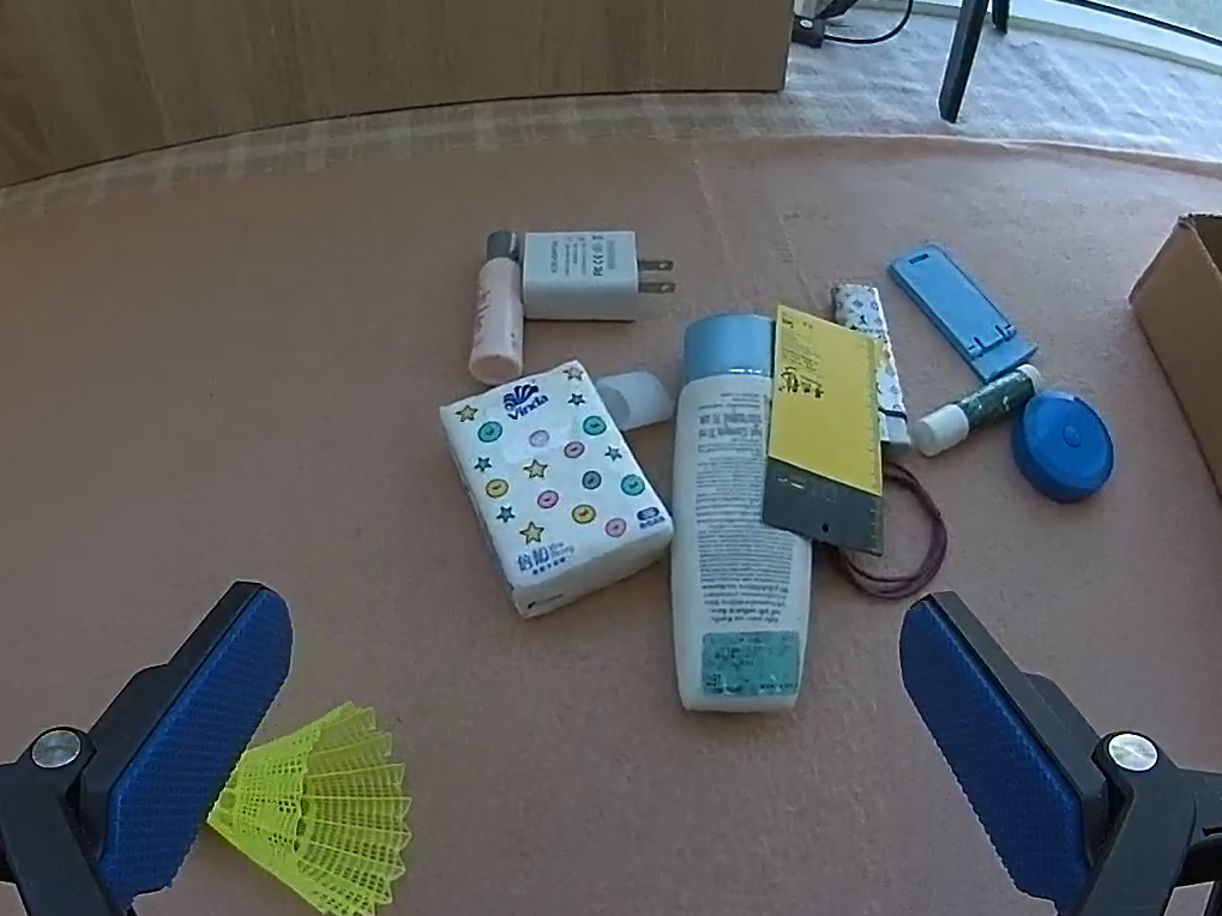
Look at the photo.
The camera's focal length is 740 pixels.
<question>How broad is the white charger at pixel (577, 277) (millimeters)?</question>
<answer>around 38mm</answer>
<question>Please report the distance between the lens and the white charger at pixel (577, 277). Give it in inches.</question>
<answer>around 11.5in</answer>
